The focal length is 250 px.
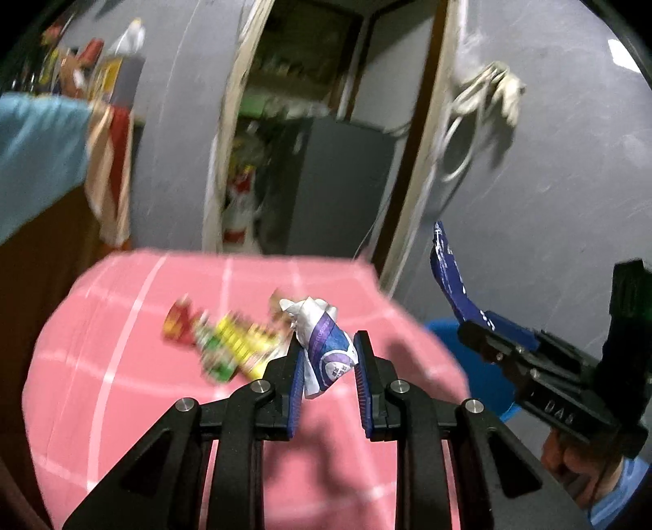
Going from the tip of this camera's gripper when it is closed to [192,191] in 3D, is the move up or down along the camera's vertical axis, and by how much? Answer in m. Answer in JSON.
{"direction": "up", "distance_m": 0.262}

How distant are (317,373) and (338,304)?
249mm

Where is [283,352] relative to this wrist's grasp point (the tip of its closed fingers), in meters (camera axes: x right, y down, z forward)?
(-0.042, 0.039, 0.098)

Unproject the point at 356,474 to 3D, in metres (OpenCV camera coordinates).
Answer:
(0.022, 0.152, 0.145)

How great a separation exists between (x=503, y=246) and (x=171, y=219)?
1.03 metres

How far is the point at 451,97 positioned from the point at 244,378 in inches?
41.64

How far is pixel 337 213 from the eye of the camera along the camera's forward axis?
121.2 centimetres

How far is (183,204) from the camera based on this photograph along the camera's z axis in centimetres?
58.6

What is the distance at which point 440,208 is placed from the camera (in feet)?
3.08

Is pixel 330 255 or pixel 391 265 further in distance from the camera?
pixel 330 255

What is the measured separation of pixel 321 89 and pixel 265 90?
17.84 inches

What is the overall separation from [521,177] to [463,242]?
347mm

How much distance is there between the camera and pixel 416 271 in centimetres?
107.3

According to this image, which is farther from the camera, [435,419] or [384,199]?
[384,199]

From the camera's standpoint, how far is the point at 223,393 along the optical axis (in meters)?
0.18

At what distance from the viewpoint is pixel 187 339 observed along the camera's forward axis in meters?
0.21

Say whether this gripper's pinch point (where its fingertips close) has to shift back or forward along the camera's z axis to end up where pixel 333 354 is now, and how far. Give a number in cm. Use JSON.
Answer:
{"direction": "back", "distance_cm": 3.5}

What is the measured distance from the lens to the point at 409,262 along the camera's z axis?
3.420ft

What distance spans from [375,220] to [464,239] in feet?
1.91

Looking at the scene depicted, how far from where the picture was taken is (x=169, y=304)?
252 millimetres

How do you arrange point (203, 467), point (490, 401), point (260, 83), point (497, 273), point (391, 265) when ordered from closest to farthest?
point (203, 467)
point (490, 401)
point (497, 273)
point (391, 265)
point (260, 83)

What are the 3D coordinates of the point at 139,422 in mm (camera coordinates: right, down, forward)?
(-144, 113, 124)

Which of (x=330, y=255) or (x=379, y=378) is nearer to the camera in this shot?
(x=379, y=378)

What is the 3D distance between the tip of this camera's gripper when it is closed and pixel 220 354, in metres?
0.11

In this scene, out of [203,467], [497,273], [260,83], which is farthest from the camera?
[260,83]

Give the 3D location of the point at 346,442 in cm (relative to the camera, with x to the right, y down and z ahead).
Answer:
(1.5, 13.4, 16.8)

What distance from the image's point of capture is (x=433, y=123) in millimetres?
765
